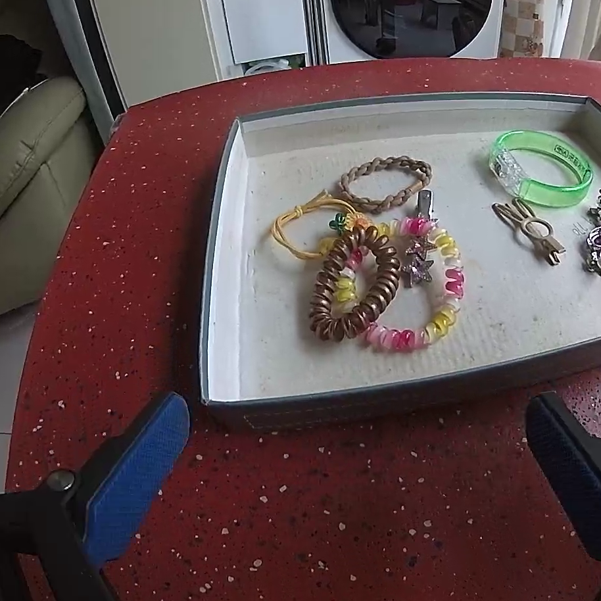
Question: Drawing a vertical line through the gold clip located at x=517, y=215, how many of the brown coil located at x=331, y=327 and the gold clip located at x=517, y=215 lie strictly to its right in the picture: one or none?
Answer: none

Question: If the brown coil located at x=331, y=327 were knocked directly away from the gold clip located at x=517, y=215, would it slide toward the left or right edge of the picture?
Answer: left

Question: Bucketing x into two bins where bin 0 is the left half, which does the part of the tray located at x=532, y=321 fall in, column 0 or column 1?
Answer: column 1

